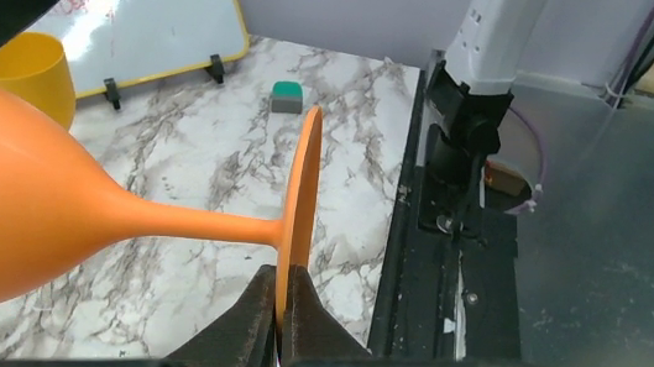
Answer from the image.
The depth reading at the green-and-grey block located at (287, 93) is sixty-nine centimetres.
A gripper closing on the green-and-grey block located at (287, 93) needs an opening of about five centimetres.
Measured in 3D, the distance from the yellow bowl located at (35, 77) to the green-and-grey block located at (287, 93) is thirty-four centimetres.
